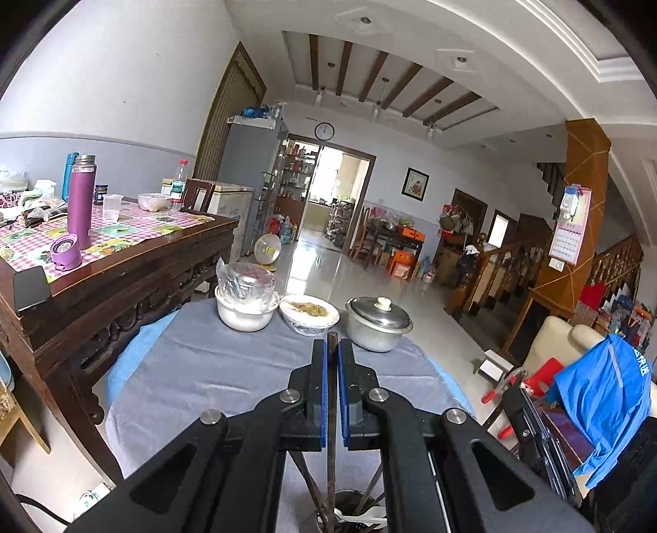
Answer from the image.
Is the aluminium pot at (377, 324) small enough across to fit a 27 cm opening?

yes

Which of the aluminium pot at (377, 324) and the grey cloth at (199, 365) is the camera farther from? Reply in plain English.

Of the aluminium pot at (377, 324) and the grey cloth at (199, 365), the one with the larger depth is the aluminium pot.

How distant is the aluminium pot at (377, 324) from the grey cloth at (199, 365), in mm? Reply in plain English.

Measured point to point, the grey cloth at (199, 365) and the aluminium pot at (377, 324) are 473 mm apart.

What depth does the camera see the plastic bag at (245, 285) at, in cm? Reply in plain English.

The plastic bag at (245, 285) sits 59.9 cm from the camera.

